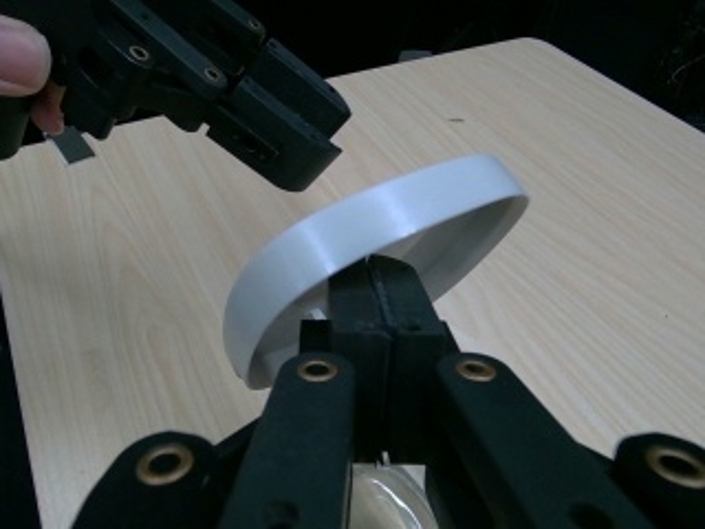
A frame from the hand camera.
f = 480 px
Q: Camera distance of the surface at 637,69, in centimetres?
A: 139.5 centimetres.
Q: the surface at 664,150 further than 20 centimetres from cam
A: Yes
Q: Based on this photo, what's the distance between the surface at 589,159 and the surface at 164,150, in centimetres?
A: Roughly 35.8 centimetres.
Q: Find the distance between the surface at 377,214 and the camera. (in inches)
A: Looks like 3.6 inches.
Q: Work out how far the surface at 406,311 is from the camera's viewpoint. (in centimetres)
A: 8.6 centimetres, roughly.
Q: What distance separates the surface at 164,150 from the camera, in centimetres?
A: Depth: 36.9 centimetres.
